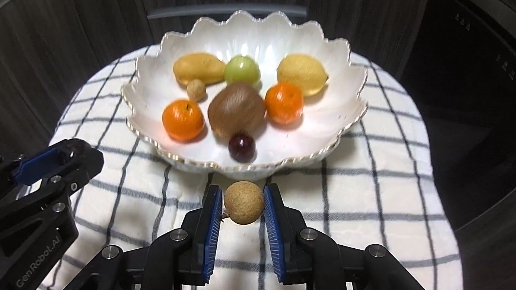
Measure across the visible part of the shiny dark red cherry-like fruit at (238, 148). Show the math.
Real span ≈ 2.7 cm
Edge pixels: (228, 148), (255, 148)
Apparent span = 255 − 228 = 27 px
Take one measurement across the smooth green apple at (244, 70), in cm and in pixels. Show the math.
Real span ≈ 4.6 cm
Edge pixels: (224, 69), (260, 71)
Apparent span = √((260 − 224)² + (71 − 69)²) = 36 px
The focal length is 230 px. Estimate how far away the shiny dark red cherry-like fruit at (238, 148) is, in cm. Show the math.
Distance from the camera = focal length × real span ÷ apparent span = 230 × 2.7 ÷ 27 = 23.0 cm
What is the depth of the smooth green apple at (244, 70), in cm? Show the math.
Distance from the camera = focal length × real span ÷ apparent span = 230 × 4.6 ÷ 36 = 29.4 cm
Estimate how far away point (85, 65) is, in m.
0.90
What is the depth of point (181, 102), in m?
0.25
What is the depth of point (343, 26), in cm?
67.5
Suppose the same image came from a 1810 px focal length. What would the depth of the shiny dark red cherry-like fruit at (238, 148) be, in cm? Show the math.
Distance from the camera = focal length × real span ÷ apparent span = 1810 × 2.7 ÷ 27 = 181.0 cm
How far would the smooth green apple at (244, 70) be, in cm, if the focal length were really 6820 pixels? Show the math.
Distance from the camera = focal length × real span ÷ apparent span = 6820 × 4.6 ÷ 36 = 871.4 cm
